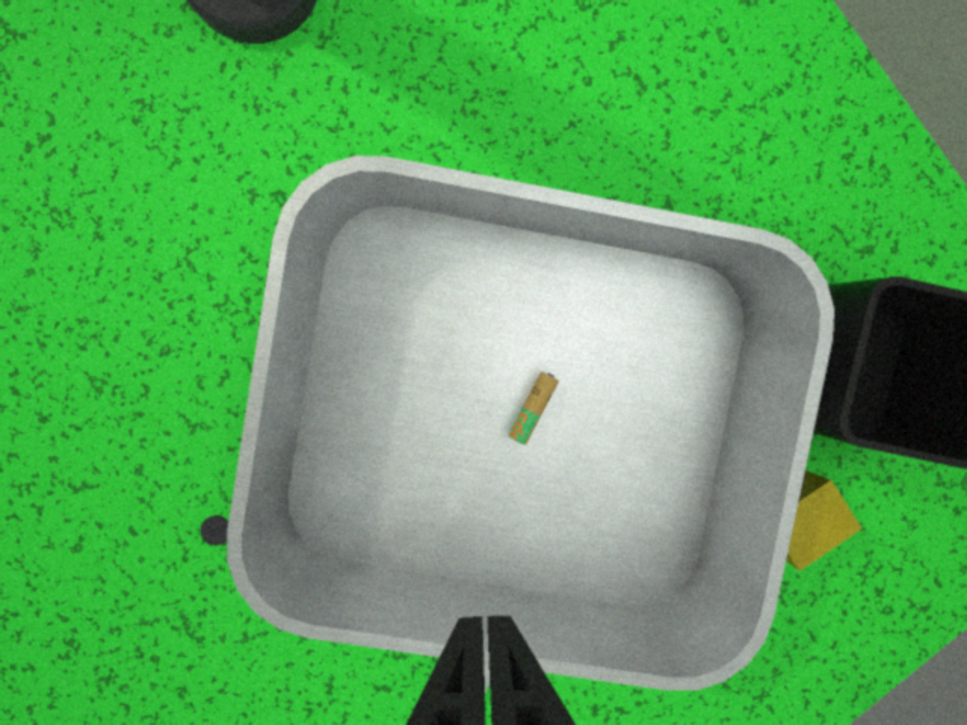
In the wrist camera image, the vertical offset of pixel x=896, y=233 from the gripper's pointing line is five inches up.
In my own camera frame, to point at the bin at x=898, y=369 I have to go up.
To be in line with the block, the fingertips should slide nine inches to the right.
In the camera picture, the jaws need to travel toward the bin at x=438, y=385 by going up.
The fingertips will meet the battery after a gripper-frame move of one inch to the right, zero inches up and ten inches forward.
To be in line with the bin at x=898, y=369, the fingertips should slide twelve inches to the right.
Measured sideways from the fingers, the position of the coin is seven inches to the left.
